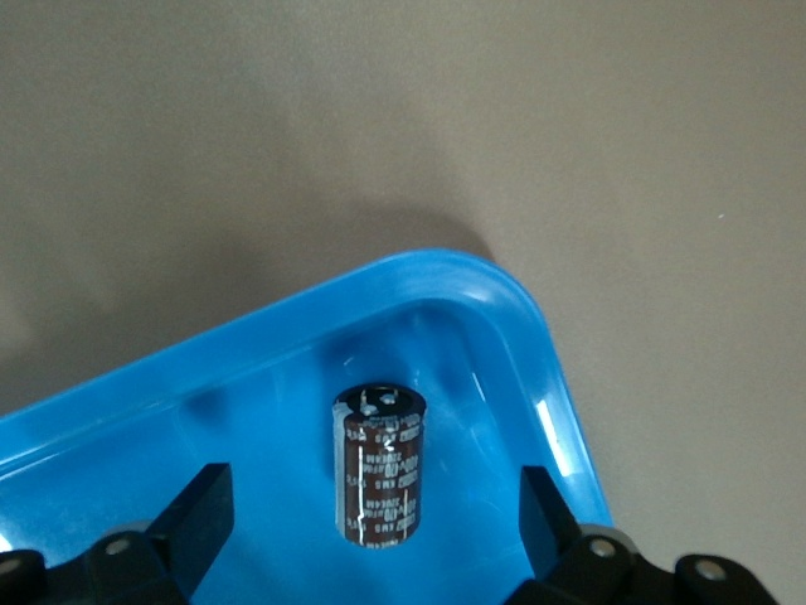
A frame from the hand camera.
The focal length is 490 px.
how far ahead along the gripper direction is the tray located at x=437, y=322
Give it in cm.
0.8
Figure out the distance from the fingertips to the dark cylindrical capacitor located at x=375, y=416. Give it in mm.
32
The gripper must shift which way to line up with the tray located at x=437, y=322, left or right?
right
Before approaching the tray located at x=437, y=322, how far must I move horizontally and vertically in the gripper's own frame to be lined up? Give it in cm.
right 2.1 and up 5.7
